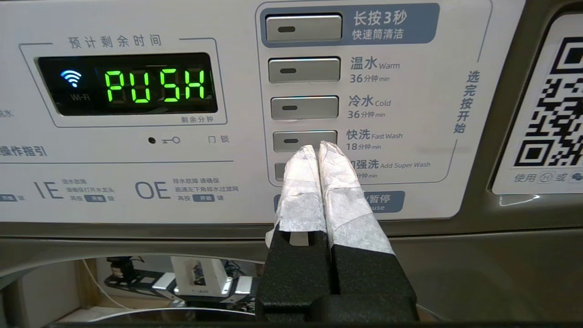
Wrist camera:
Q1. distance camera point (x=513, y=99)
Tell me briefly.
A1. Along the camera's viewing axis, point (x=513, y=99) is 5.4 in out.

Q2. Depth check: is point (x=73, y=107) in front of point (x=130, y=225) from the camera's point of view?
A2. yes

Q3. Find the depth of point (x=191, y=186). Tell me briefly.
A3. The range from the camera to point (x=191, y=186) is 6.1 in.

